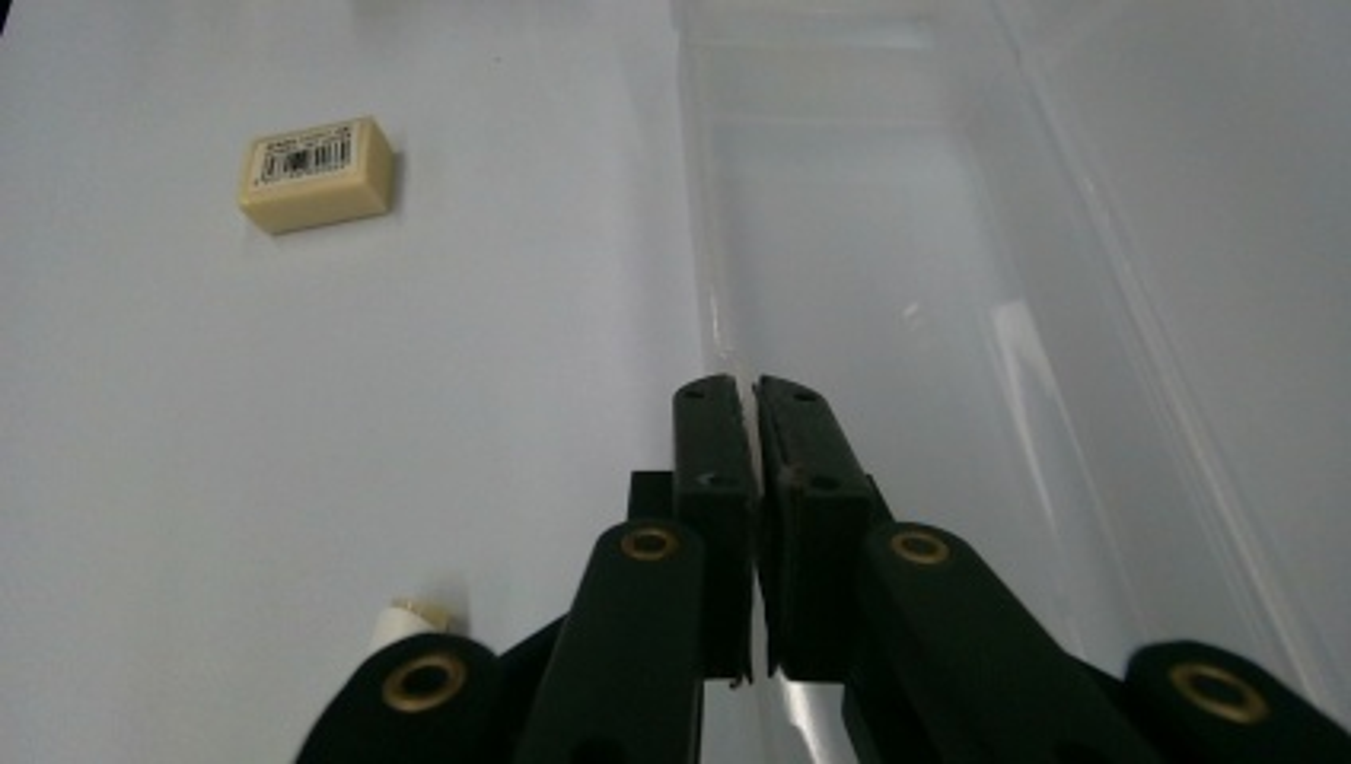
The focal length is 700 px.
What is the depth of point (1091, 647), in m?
0.11
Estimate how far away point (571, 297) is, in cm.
15.5
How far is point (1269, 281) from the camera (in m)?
0.14
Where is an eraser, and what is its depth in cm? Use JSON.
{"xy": [317, 179], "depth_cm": 16.5}
